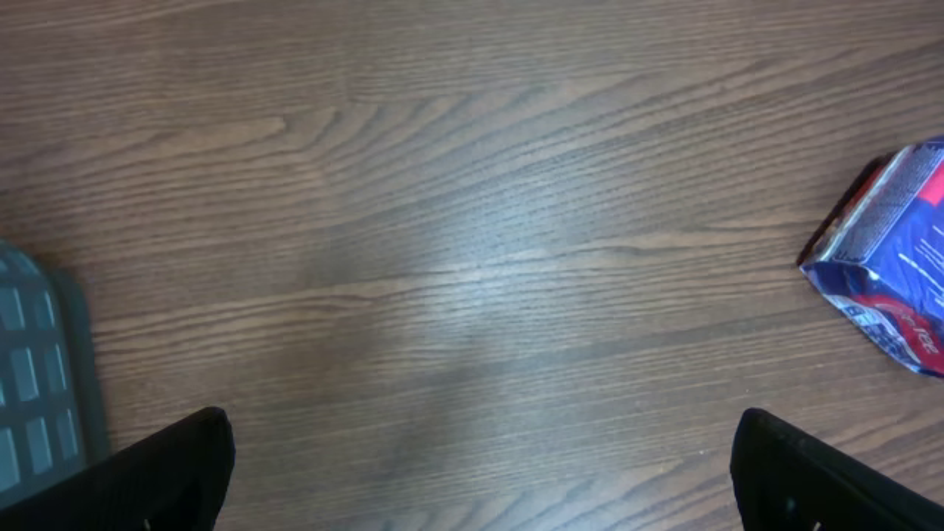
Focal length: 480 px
(1) With respect to the gripper, is the red-and-blue packet @ (870, 263) located on the left or on the right? Tell me briefly.
Solution: Going by the photo, right.
(2) How far should I advance the hand so its fingertips are level with the red-and-blue packet @ (870, 263)? Report lengths in centimeters. Roughly is fine. Tell me briefly.
Solution: About 20cm.
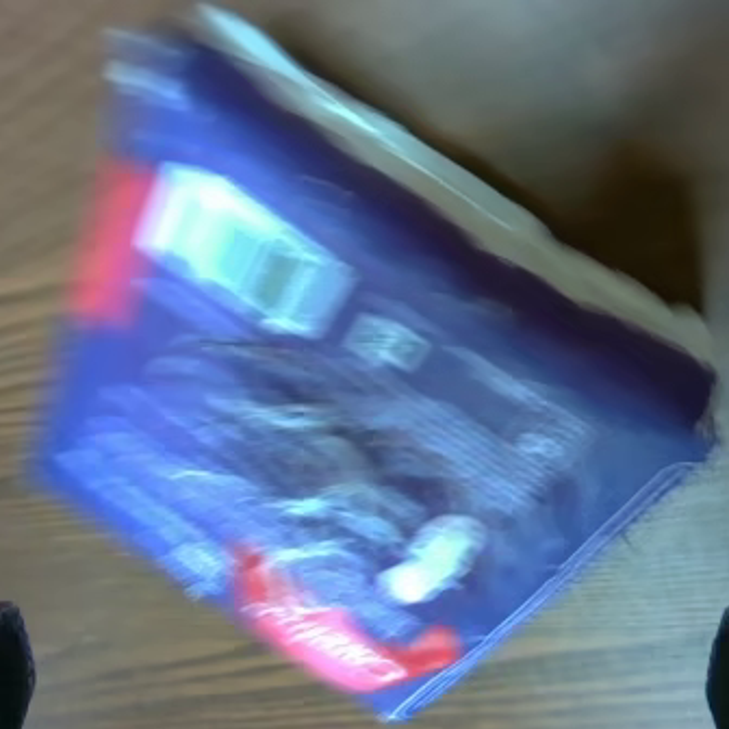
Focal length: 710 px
(3) How far should I advance the hand so its fingertips are level with the packet @ (380, 404)? Report lengths in centimeters. Roughly is fine. Tell me briefly.
Solution: About 5cm.
